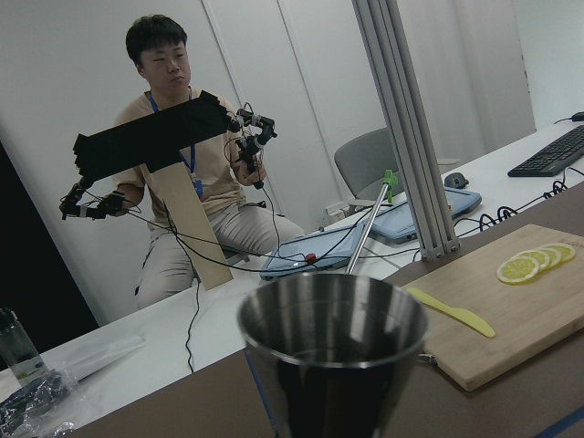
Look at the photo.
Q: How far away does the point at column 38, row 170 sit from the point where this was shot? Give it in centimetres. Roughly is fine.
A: Somewhere near 225 cm.
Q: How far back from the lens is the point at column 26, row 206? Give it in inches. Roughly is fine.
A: Depth: 86 in.
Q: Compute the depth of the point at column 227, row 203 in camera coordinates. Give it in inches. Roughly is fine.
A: The camera is 68 in from the point at column 227, row 203.
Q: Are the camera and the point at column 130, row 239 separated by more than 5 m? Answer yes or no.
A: no
